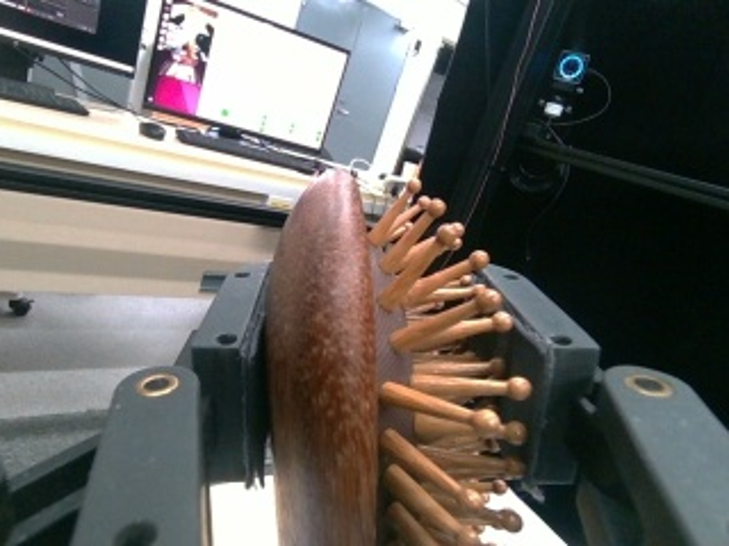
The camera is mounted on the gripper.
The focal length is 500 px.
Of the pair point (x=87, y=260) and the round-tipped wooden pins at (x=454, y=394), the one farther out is point (x=87, y=260).
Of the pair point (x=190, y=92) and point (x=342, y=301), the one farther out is point (x=190, y=92).
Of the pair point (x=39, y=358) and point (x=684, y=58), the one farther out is point (x=39, y=358).
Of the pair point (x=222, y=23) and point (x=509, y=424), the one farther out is point (x=222, y=23).
